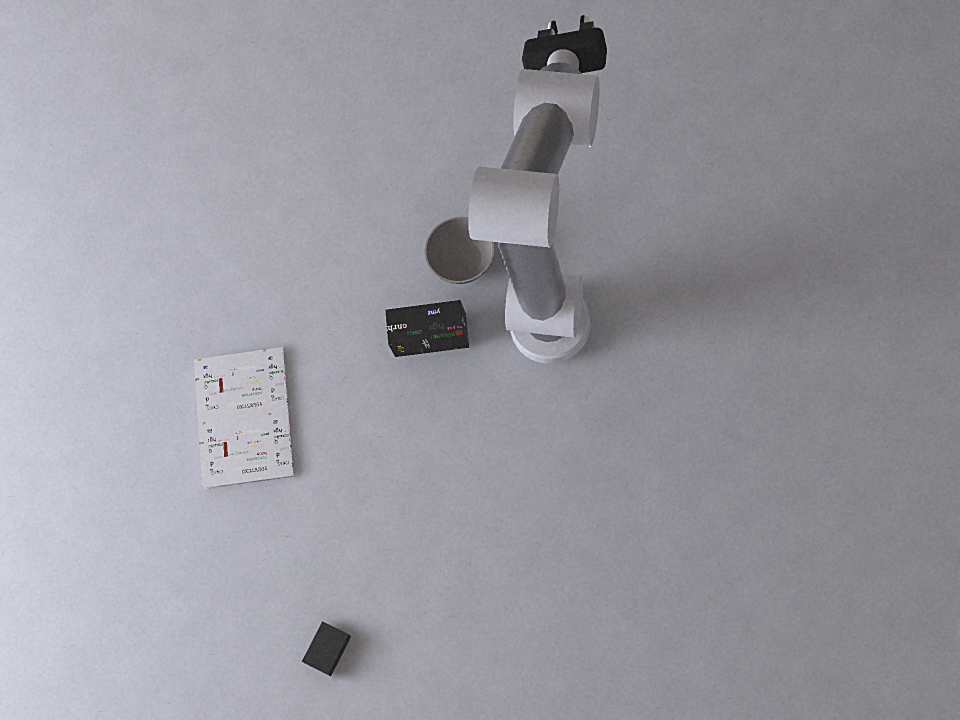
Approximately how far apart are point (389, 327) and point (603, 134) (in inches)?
20.20

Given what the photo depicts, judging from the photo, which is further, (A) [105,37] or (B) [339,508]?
(A) [105,37]

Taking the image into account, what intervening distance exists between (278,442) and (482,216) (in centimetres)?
75.4

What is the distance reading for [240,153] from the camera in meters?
3.446

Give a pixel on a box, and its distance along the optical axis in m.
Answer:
[427, 328], 3.231 m

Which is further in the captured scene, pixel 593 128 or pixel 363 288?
pixel 363 288

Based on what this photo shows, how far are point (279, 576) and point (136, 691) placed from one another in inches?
11.67

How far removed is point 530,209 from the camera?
2.676 metres

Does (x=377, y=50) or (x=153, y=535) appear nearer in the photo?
(x=153, y=535)

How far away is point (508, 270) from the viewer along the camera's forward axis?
2930mm

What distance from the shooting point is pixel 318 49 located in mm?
3488

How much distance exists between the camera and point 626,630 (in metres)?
3.120

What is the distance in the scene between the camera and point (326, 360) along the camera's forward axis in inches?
130.47

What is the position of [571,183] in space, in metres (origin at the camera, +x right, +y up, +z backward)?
(0.157, 0.303, -3.355)

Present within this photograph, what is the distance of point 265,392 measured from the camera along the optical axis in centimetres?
330.0

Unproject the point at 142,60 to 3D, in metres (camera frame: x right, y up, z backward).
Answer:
(-0.609, 0.540, -3.524)

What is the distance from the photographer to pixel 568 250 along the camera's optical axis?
332.0cm

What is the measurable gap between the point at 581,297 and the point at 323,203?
20.19 inches
